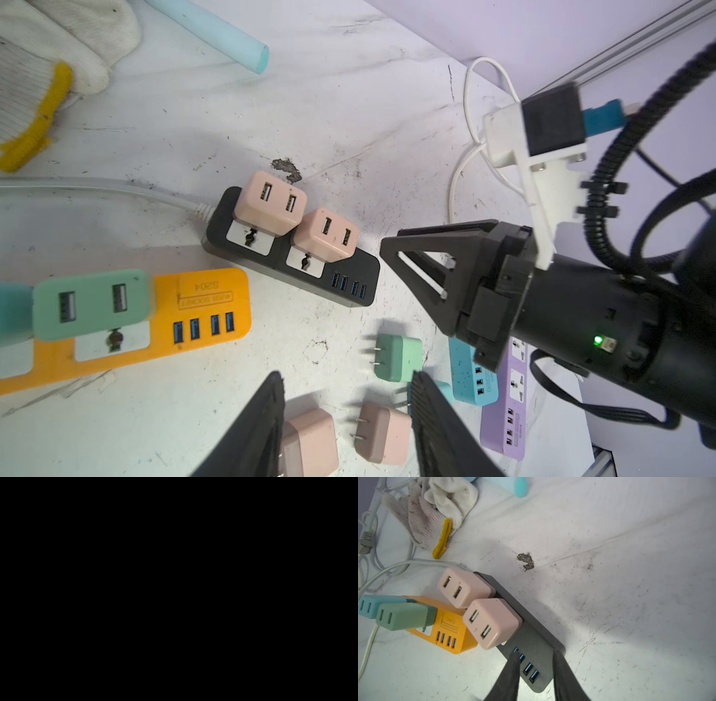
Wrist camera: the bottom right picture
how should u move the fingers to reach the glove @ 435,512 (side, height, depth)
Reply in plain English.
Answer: 18.6 centimeters to the left, 9.6 centimeters up and 21.6 centimeters forward in the gripper frame.
